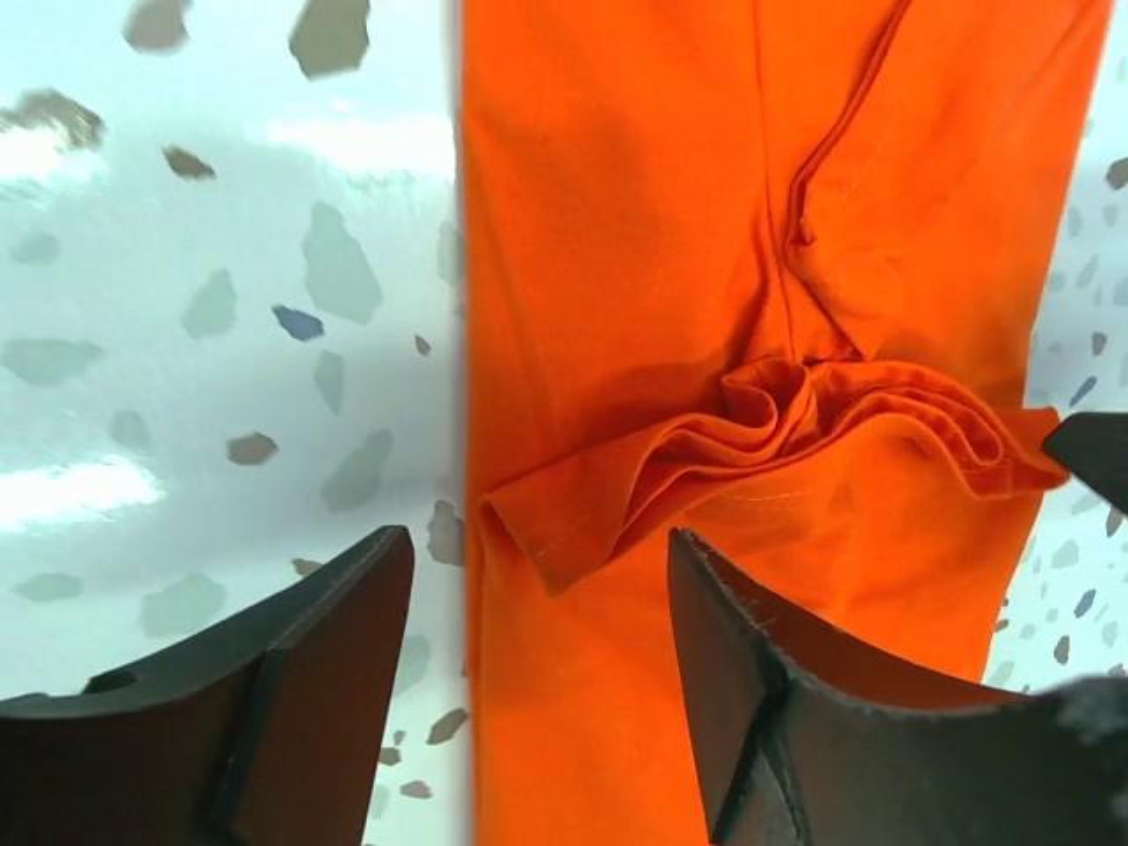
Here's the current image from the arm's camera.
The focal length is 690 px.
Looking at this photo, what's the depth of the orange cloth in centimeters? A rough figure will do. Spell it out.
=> eighteen centimetres
